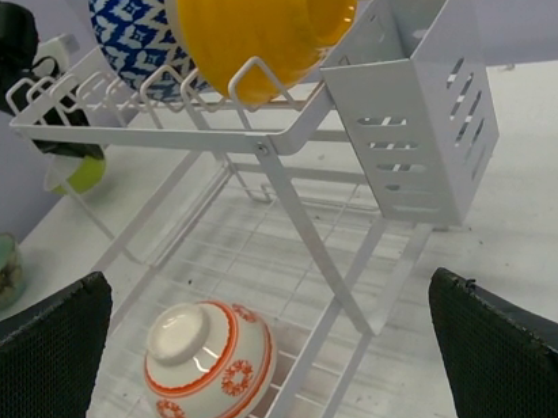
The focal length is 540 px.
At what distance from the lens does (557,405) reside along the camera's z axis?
82 mm

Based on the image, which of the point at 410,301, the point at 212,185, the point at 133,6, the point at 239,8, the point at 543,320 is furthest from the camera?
the point at 212,185

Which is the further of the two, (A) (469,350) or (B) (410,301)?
(B) (410,301)

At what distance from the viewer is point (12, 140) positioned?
2.915 feet

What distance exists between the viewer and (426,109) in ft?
0.806

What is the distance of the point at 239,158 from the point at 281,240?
0.586 feet

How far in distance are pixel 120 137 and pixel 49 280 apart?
1.481 feet

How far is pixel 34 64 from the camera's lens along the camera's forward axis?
0.648m

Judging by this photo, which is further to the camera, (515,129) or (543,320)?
(515,129)

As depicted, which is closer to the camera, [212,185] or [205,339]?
[205,339]

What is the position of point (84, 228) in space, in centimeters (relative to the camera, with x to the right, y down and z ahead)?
(-28.3, 2.9, 77.6)

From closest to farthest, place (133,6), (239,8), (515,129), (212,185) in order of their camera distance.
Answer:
(239,8), (133,6), (515,129), (212,185)

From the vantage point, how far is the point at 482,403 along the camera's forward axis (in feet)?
0.367

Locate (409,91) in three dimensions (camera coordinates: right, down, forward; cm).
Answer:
(5.9, -5.3, 24.2)

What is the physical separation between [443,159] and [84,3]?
86.2 centimetres

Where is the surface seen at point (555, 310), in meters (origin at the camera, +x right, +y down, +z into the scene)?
(0.204, 0.075, 0.393)

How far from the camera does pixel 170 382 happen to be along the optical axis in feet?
1.251

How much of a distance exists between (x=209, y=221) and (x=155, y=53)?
1.115ft

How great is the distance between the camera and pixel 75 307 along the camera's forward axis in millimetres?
121

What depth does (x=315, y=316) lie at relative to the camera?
471 millimetres

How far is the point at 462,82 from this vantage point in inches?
10.69

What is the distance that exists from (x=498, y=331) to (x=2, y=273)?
0.743 metres

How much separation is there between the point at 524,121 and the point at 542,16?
0.486 ft
